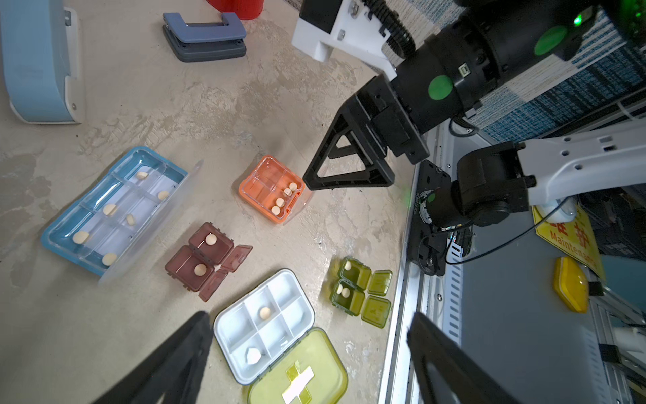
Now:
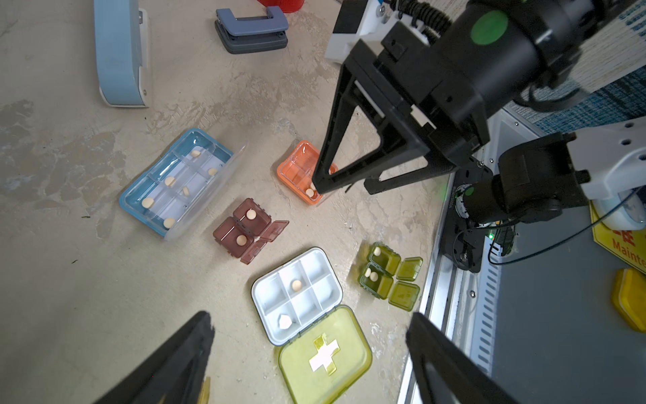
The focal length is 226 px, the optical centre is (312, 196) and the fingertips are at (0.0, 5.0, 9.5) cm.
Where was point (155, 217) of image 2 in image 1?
[91, 253]
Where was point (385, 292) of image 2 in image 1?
[358, 308]
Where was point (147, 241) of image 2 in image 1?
[81, 284]
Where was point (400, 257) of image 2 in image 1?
[370, 269]
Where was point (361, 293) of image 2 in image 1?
[334, 311]
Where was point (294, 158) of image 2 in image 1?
[257, 174]
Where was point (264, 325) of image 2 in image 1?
[229, 364]
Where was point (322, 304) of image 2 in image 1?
[293, 330]
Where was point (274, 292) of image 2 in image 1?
[240, 324]
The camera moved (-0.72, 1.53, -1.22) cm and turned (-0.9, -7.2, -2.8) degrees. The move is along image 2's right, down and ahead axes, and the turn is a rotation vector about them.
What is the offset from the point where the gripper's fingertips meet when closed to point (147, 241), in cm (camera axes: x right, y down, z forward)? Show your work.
In image 1: (81, 284)
Lens distortion: small, but non-square pixels can throw off triangulation
Depth ≈ 23.4 cm
Right of the camera ≈ -17.1 cm
Down from the camera ≈ 4.4 cm
From the fingertips = (right, down, depth) - fingertips = (-17.1, 4.4, 23.4) - (0.0, 5.0, 9.5) = (-17.1, -0.6, 13.9) cm
If I closed now, would that point be between the fingertips? no
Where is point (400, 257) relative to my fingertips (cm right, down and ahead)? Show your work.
In image 1: (370, 269)
Lens distortion: small
Without the rotation = (370, 269) rotated by (0.9, 7.2, 2.8) degrees = (397, 272)
Disparity in y = 272 - 257 = 15 px
Pixels from centre = 272 - 196 = 76 px
Depth = (focal length × move down - pixels from centre × move ahead) / disparity = (226 × 1.53 - 76 × (-1.22)) / 15 = (345.78 - (-92.72)) / 15 = 438.5 / 15 = 29.2 cm
Right of the camera ≈ 11.5 cm
Down from the camera ≈ 7.4 cm
From the fingertips = (right, down, depth) - fingertips = (11.5, 7.4, 29.2) - (0.0, 5.0, 9.5) = (11.5, 2.4, 19.7) cm
If I closed now, would that point be between the fingertips? no
